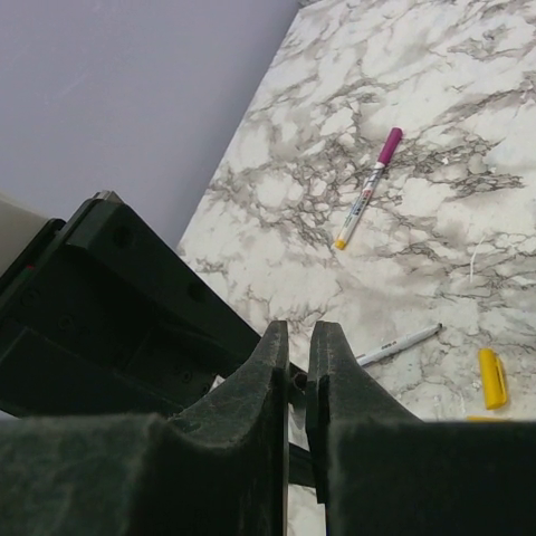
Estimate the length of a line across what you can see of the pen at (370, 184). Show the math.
Physical span ≈ 14.1 cm
Edge pixels: (338, 248), (398, 129)
Span in pixels = √((398 - 338)² + (248 - 129)²) = 133 px
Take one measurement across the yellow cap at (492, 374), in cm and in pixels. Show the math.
Physical span ≈ 4.0 cm
Edge pixels: (489, 349), (497, 407)
Span in pixels = √((497 - 489)² + (407 - 349)²) = 59 px
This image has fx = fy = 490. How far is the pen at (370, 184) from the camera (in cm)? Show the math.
Depth = focal length · physical span / span in pixels = 490 · 14.1 / 133 = 51.9 cm
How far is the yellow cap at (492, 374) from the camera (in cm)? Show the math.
Depth = focal length · physical span / span in pixels = 490 · 4.0 / 59 = 33.2 cm
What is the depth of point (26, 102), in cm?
65.4
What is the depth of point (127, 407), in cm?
15.7
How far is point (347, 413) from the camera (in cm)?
7.9
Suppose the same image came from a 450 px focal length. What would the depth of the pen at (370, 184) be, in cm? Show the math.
Depth = focal length · physical span / span in pixels = 450 · 14.1 / 133 = 47.7 cm
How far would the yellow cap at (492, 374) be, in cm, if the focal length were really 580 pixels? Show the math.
Depth = focal length · physical span / span in pixels = 580 · 4.0 / 59 = 39.3 cm
